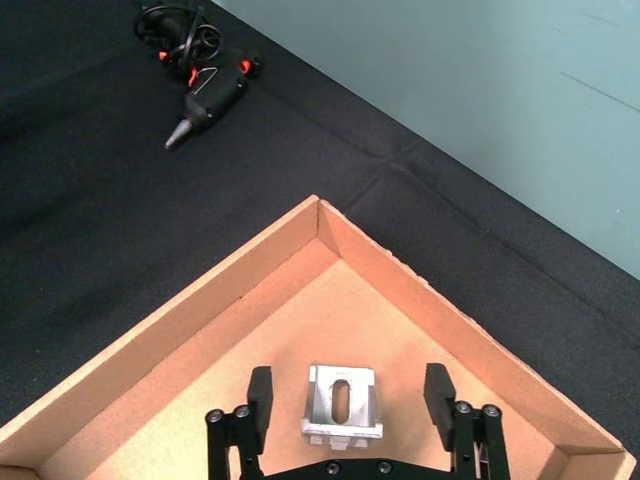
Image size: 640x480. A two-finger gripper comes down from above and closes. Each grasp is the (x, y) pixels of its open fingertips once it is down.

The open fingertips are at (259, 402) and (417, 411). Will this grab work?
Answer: Yes

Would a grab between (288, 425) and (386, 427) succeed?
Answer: Yes

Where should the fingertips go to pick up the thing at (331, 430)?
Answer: [[282, 401], [394, 409]]

